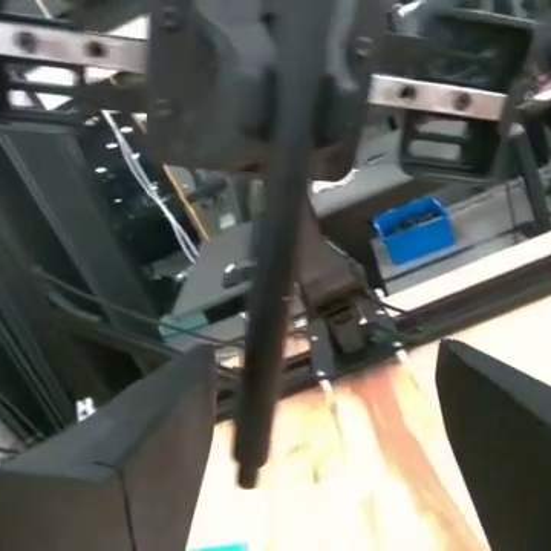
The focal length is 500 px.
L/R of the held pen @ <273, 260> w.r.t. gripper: left
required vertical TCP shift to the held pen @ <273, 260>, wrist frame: up: 0.023 metres
